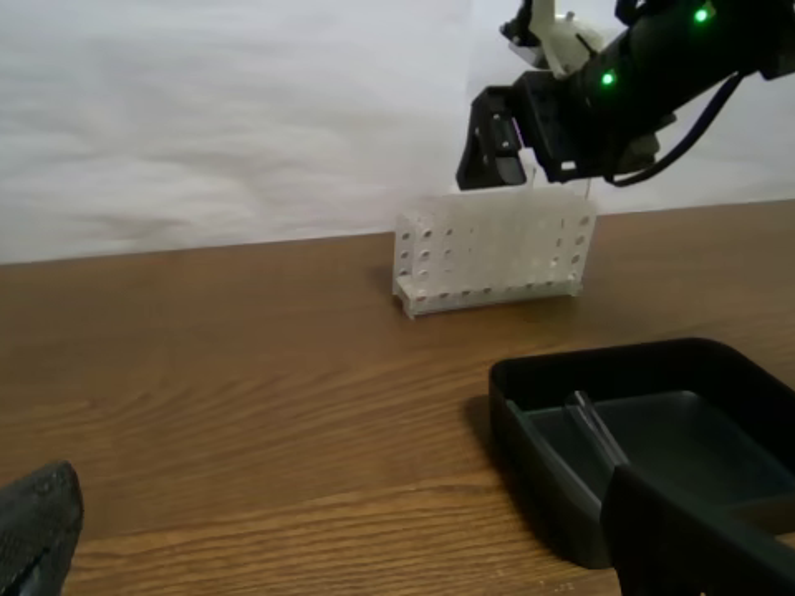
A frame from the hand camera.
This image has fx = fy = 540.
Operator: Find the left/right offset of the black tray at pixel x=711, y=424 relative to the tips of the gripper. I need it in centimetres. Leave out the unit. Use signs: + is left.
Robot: -24.0
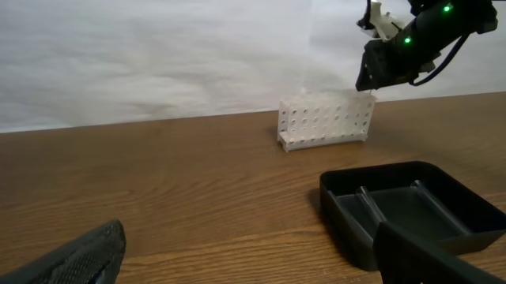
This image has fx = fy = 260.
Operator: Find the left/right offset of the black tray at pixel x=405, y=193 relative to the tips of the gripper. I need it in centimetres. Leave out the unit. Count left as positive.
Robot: -21.9
